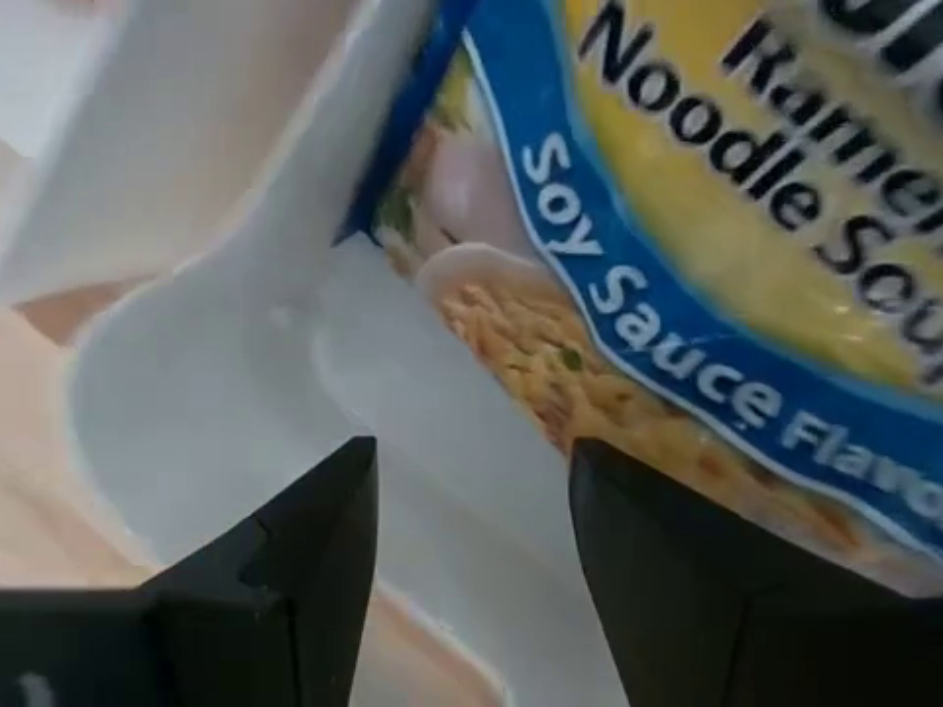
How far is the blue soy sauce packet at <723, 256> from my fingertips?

approximately 2.0 in

